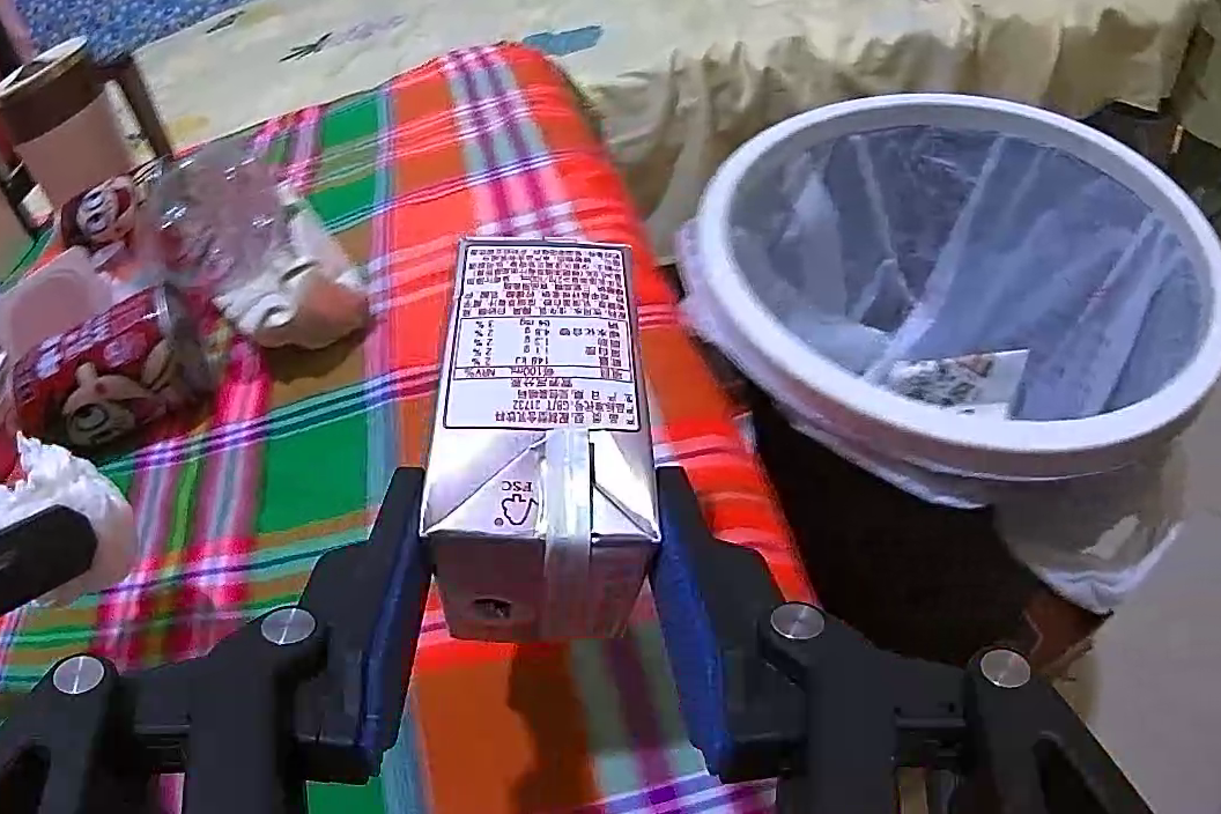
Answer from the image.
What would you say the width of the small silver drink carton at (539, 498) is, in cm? 3.5
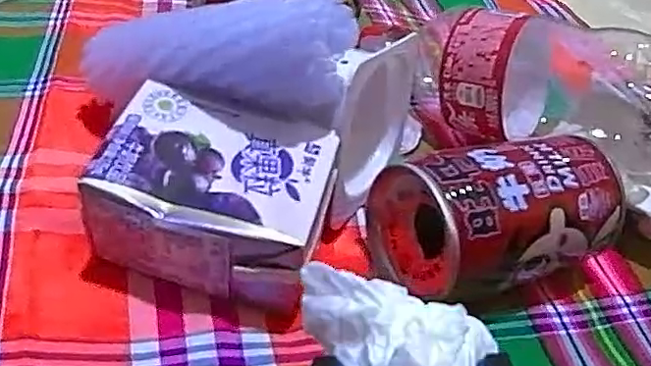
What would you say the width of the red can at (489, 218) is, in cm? 4.6
